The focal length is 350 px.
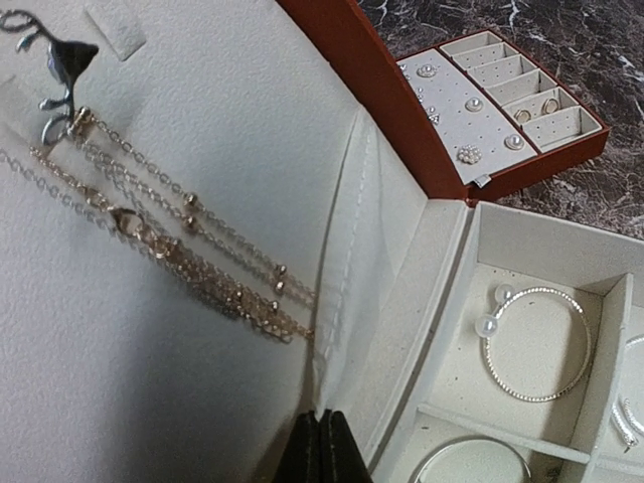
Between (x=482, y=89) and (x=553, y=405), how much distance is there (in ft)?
0.677

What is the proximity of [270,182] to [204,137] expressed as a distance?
0.022 meters

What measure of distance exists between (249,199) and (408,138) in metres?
0.066

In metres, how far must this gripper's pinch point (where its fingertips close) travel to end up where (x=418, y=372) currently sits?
0.048

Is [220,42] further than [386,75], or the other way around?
[386,75]

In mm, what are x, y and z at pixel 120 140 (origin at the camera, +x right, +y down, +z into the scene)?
(-39, -21, 61)

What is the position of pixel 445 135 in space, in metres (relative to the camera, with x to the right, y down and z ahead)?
(0.084, -0.069, 0.203)

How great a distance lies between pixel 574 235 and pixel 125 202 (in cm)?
15.8

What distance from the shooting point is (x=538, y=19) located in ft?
0.846

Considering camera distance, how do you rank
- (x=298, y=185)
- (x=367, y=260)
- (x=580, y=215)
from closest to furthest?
(x=298, y=185), (x=367, y=260), (x=580, y=215)

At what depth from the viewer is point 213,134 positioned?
0.076 m

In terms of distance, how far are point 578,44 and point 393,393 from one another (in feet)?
1.136

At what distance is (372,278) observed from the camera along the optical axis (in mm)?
122

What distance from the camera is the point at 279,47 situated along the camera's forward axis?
0.285 ft

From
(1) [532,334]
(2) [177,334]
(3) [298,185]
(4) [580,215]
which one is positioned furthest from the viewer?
(4) [580,215]

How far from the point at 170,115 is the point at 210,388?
0.066 metres

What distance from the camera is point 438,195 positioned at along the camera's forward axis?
14.3cm

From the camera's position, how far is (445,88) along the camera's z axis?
22.4 cm

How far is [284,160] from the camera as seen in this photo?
92 millimetres

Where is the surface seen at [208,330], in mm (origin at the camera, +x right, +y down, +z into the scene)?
(-25, 21, 79)

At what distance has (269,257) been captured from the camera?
91mm

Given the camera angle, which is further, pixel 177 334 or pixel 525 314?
pixel 525 314

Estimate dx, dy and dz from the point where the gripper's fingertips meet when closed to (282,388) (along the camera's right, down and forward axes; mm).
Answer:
(-12, -11, 3)

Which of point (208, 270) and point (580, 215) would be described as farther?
point (580, 215)

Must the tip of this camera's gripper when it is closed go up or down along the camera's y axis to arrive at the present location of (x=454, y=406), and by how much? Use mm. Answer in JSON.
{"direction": "down", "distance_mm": 25}

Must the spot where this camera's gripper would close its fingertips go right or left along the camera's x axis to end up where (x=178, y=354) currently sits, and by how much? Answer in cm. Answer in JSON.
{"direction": "left", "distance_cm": 3.4}

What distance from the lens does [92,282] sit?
5.9 centimetres
